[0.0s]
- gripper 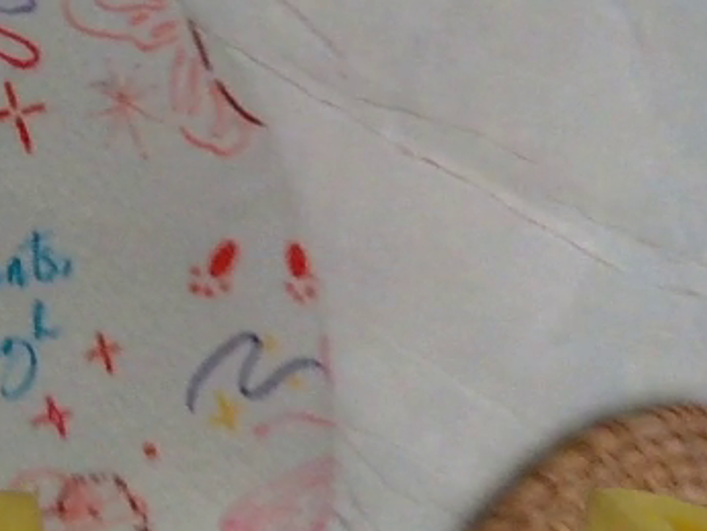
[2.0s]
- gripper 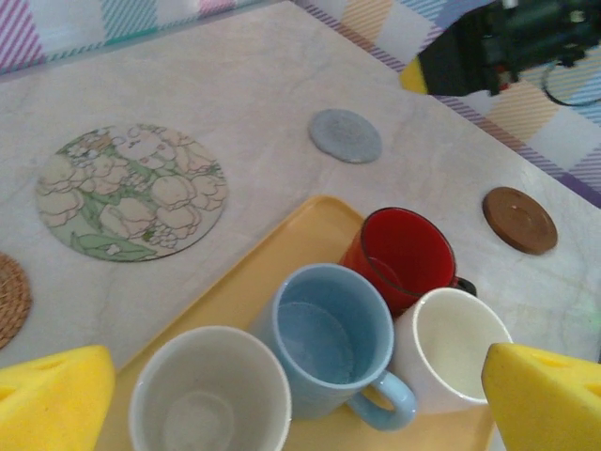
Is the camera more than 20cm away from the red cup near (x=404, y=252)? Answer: yes
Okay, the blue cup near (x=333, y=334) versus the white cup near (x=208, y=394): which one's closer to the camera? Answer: white cup
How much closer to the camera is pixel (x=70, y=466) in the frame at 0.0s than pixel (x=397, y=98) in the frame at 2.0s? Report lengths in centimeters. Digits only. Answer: 49.7
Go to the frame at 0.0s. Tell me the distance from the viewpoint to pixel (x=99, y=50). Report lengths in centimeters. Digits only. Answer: 11.2
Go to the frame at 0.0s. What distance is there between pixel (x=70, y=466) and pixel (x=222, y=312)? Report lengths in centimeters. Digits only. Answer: 3.4
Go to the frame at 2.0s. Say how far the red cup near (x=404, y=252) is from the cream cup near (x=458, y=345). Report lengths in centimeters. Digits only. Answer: 10.1
